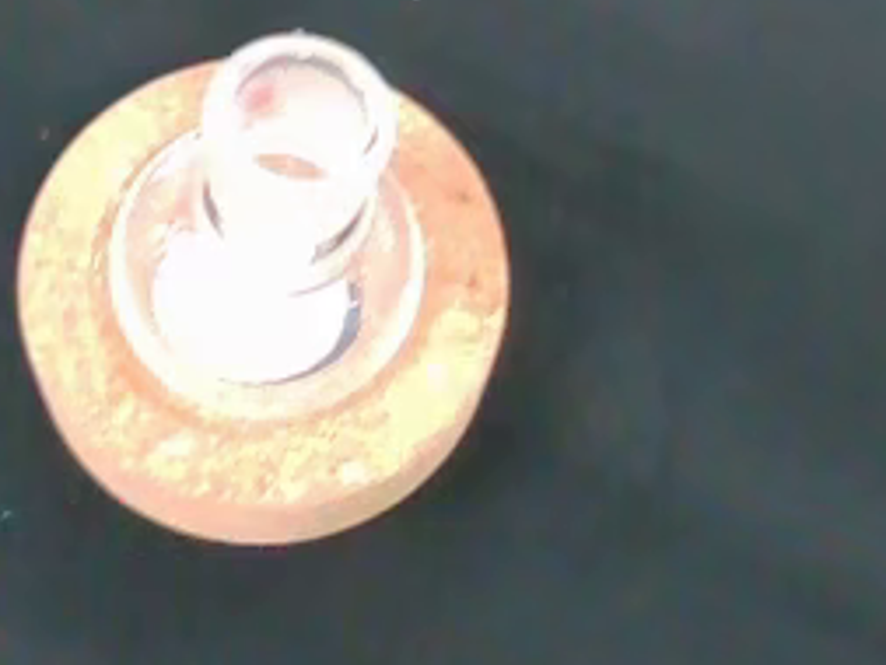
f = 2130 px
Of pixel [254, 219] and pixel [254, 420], pixel [254, 219] is higher.
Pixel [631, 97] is 0.0 centimeters above the tabletop.
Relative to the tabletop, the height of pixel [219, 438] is 2.9 centimeters.
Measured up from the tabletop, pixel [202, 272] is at 4.0 centimeters.
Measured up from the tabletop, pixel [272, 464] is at 2.9 centimeters.
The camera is 37.0 centimeters above the tabletop.
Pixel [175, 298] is 3.6 centimeters above the tabletop.
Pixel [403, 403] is 2.9 centimeters above the tabletop.
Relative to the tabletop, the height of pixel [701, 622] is 0.0 centimeters.
